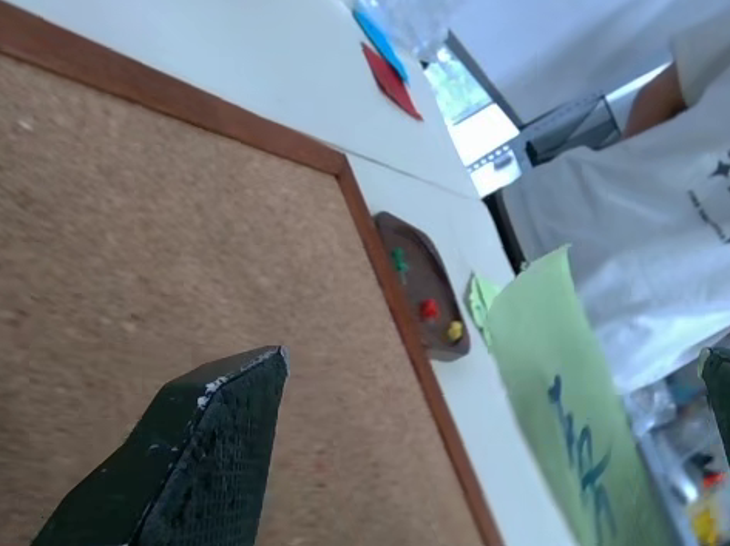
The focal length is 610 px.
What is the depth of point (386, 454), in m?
0.251
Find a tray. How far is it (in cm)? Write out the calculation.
Location: (422, 286)
Opposite edges: (399, 218), (453, 360)
Apparent span = √((453 - 399)² + (360 - 218)²) = 152 px
Real span ≈ 9.5 cm
Depth = focal length × real span / apparent span = 610 × 9.5 / 152 = 38.1 cm
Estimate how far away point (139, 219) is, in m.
0.180
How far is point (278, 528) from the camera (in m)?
0.178
